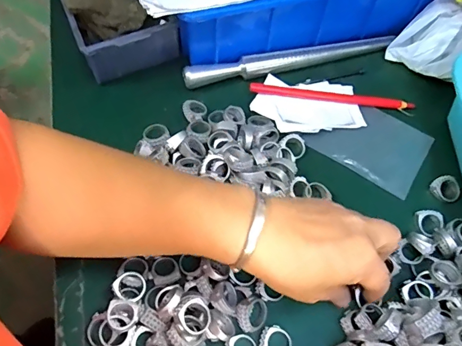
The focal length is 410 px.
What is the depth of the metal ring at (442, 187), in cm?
37.3
